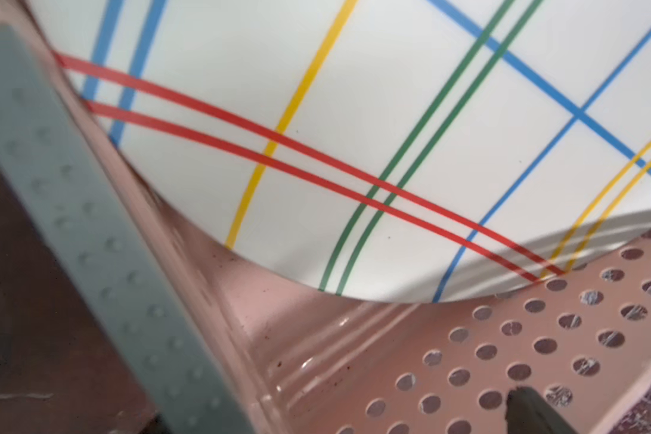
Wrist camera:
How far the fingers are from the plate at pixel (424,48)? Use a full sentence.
The plate at pixel (424,48) sits 8.5 cm from the gripper's fingertips.
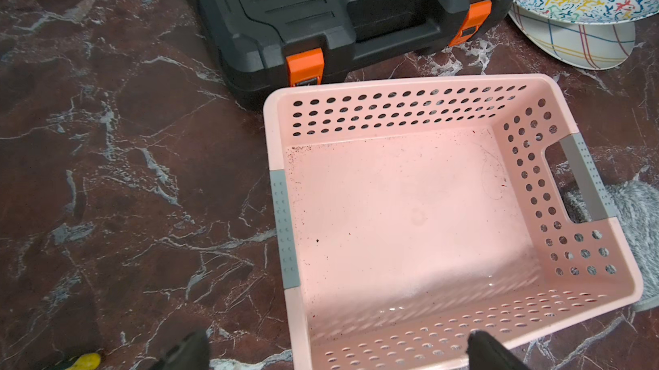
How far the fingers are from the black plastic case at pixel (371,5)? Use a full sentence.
The black plastic case at pixel (371,5) sits 31.2 cm from the gripper's fingertips.
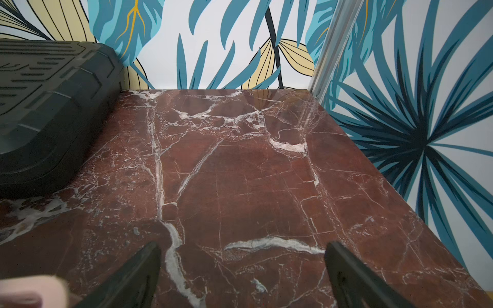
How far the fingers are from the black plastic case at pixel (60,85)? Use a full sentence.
The black plastic case at pixel (60,85) sits 28.1 cm from the gripper's fingertips.
